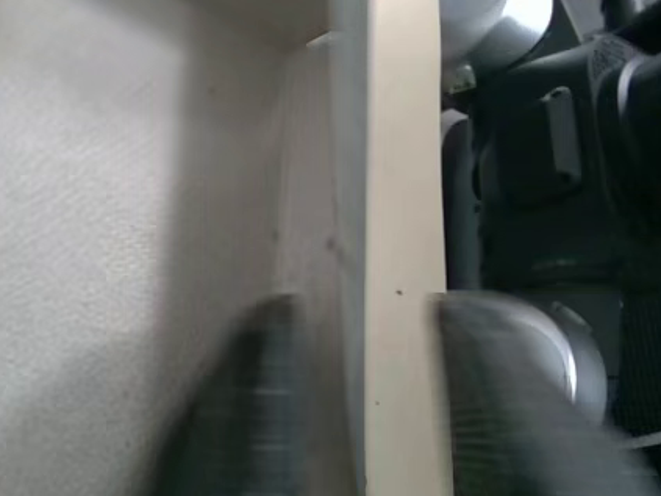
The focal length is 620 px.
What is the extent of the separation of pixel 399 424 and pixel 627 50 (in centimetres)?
28.0

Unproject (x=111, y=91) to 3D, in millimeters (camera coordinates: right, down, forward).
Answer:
(-39, -28, 106)

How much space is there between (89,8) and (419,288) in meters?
0.085

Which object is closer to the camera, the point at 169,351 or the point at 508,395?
the point at 508,395

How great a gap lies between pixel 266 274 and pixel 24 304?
4.1 cm

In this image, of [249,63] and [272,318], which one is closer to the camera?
[272,318]

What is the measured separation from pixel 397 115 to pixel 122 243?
74 mm

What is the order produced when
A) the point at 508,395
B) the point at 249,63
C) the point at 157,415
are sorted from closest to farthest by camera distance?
the point at 508,395
the point at 157,415
the point at 249,63

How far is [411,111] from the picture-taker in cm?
14.7

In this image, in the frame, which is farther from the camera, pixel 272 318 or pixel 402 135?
pixel 402 135

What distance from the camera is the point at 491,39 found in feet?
1.191

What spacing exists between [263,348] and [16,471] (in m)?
0.037

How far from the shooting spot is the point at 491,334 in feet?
0.270

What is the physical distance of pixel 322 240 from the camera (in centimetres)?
11.1

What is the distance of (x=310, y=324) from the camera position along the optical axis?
0.105 metres

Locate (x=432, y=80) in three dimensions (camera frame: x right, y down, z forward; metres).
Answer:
(0.025, -0.042, 0.154)

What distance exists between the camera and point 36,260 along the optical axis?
0.297 feet

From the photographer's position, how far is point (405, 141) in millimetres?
143

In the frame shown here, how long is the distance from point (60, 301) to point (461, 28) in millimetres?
330

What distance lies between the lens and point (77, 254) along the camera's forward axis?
0.310 feet

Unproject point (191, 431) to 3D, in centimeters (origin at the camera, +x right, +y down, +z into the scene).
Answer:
(-1.6, 2.2, 7.1)

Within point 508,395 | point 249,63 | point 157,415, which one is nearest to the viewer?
point 508,395

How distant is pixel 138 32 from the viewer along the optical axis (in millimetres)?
112
